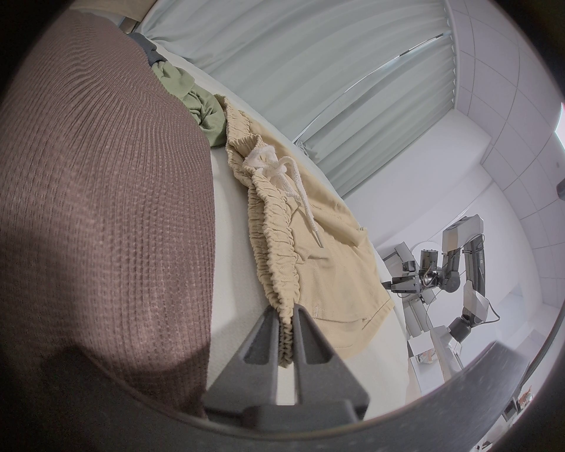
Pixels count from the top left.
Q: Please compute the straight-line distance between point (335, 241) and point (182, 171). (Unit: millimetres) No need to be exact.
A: 223 millimeters
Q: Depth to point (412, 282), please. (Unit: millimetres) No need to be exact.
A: 311 millimeters
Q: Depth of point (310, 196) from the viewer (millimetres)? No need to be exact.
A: 230 millimeters
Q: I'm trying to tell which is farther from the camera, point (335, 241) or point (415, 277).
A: Point (415, 277)
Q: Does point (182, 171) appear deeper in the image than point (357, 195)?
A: No
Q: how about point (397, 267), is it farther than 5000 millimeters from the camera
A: No
